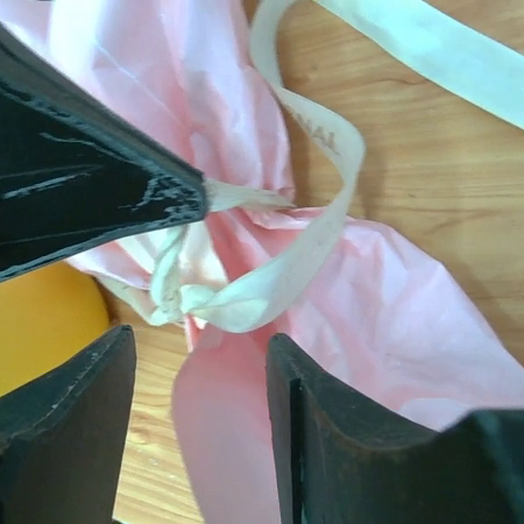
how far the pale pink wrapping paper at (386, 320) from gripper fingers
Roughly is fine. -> 9 cm
